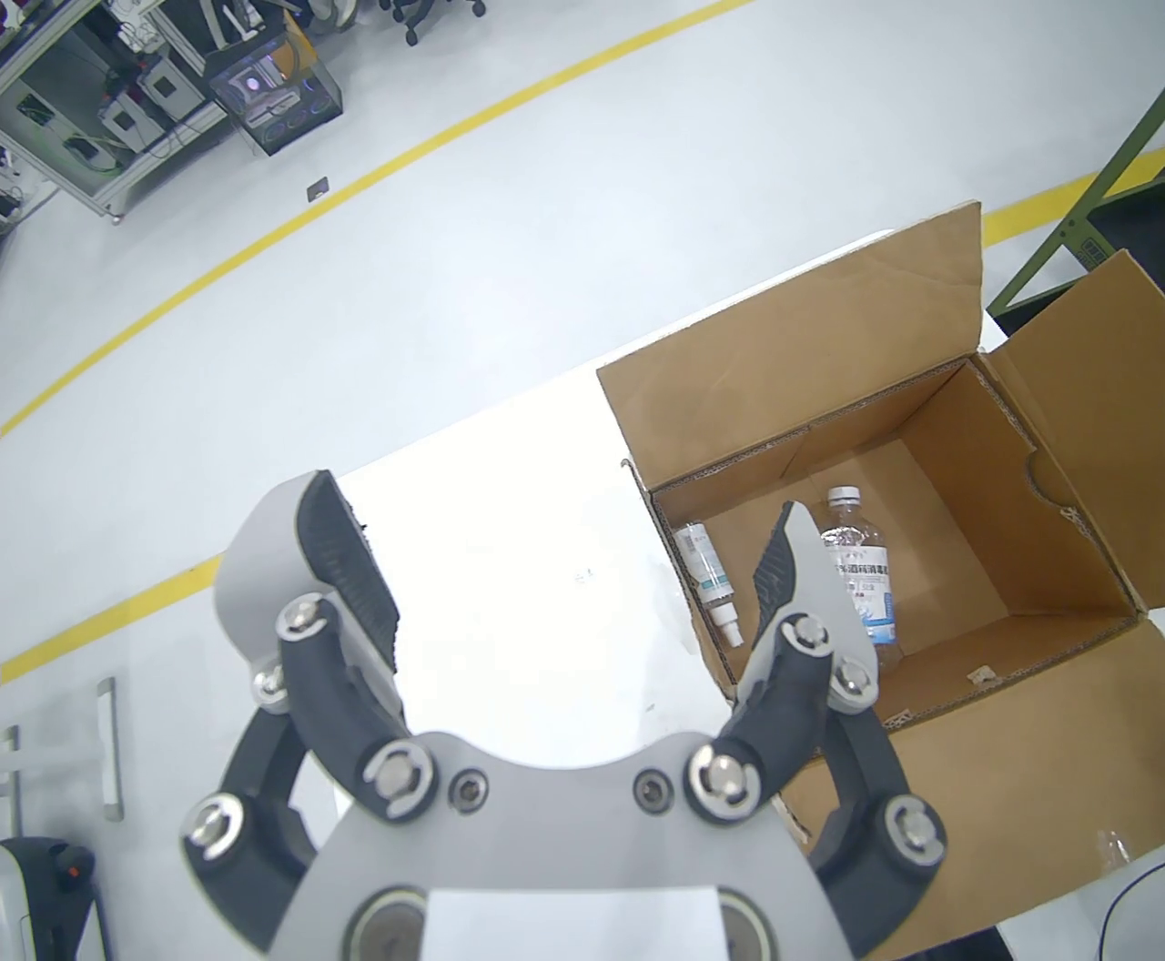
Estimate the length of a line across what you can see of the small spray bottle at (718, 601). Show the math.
Real size ~ 13.8 cm
Opposite edges: (684, 525), (739, 646)
Size in pixels = sqrt((739 - 684)**2 + (646 - 525)**2) = 133 px
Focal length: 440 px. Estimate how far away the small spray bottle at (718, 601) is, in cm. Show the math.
Distance = focal length * real size / size in pixels = 440 * 13.8 / 133 = 45.7 cm
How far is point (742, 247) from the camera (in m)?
1.308
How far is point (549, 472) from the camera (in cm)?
58.8
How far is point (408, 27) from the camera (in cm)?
204.9
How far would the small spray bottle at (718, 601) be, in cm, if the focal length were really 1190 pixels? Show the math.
Distance = focal length * real size / size in pixels = 1190 * 13.8 / 133 = 123.5 cm
